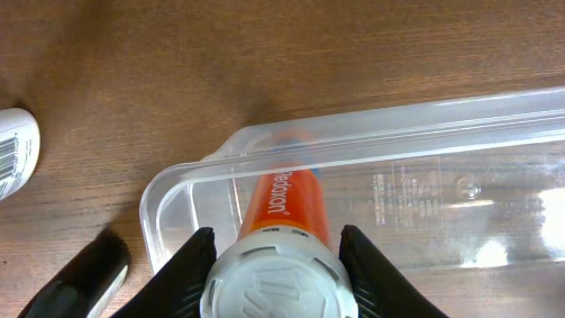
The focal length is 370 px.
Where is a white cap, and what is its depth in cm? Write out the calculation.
Pixel: (276, 276)
Edges: (210, 271), (345, 271)
Size in pixels = 345 − 210 = 135 px
Real size ≈ 3.0 cm
Distance from the camera = focal length × real size / size in pixels = 370 × 3.0 / 135 = 8.2 cm
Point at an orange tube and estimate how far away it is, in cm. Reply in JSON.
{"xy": [286, 205], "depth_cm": 10.2}
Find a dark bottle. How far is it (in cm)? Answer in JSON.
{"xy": [76, 293], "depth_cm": 20.5}
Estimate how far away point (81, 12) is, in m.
0.223
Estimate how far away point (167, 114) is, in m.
0.233
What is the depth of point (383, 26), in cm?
21.3
